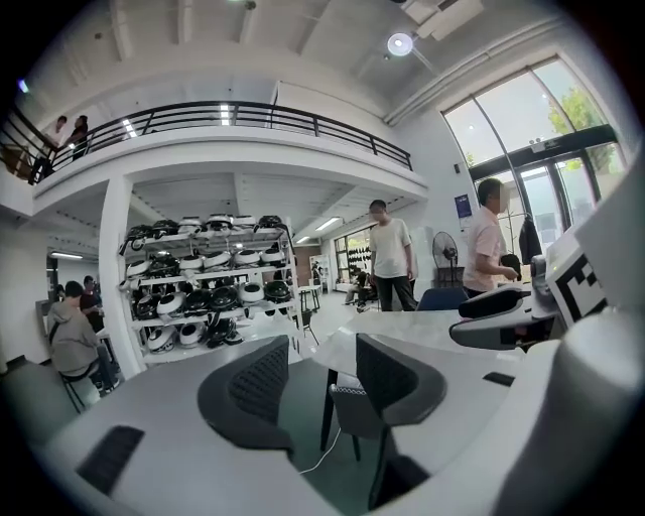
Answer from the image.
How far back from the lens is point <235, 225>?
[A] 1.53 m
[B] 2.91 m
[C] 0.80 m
[A] 1.53 m
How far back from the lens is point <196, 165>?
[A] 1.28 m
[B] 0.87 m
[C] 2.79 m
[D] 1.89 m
[A] 1.28 m
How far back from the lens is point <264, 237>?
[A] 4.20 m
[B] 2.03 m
[B] 2.03 m
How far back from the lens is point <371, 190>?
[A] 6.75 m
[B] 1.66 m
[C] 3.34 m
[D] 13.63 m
[C] 3.34 m
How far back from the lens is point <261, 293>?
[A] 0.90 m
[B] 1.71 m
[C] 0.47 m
[B] 1.71 m
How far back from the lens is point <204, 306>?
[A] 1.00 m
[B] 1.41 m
[B] 1.41 m
